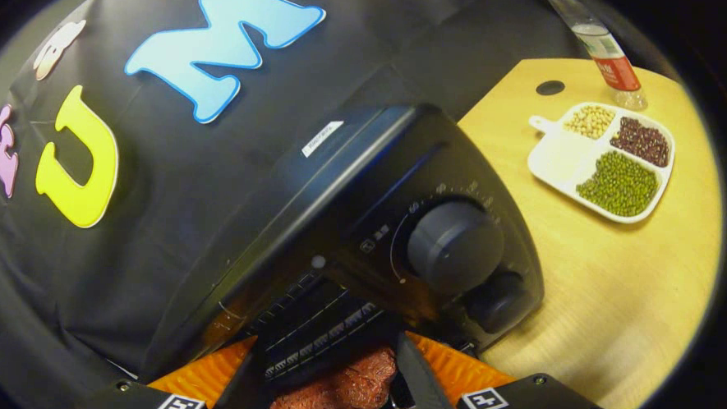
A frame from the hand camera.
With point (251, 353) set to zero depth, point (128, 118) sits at 204mm.
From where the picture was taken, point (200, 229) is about 416mm away.
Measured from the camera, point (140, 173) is 351mm away.
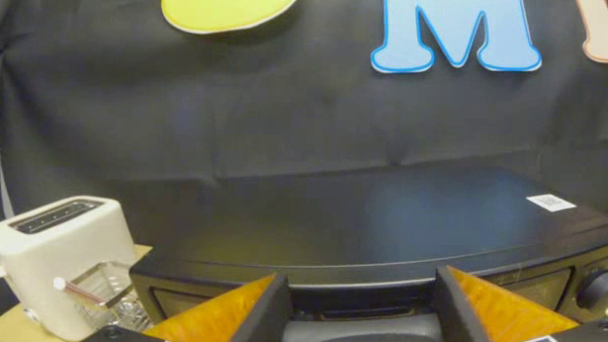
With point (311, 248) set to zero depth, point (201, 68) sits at 346mm.
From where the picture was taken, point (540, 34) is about 463mm away.
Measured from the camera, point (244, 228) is 257mm away.
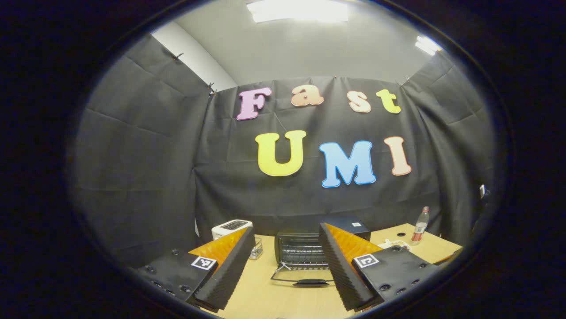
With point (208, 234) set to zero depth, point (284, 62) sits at 1322mm.
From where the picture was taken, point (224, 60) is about 2124mm away.
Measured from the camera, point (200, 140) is 1139mm away.
